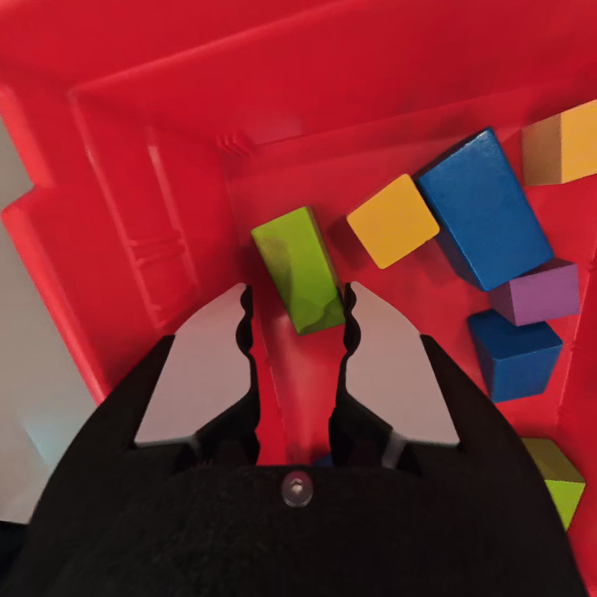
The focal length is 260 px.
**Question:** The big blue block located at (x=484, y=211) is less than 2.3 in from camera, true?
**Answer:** No

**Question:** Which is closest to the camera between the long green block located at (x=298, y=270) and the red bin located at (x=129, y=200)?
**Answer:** The red bin

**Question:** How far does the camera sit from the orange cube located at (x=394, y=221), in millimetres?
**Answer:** About 114 mm

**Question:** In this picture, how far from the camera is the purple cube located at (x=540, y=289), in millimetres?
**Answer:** About 118 mm

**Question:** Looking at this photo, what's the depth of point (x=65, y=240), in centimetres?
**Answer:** About 7.1 cm

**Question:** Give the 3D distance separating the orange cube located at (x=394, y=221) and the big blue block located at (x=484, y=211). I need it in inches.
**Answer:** About 1.4 in

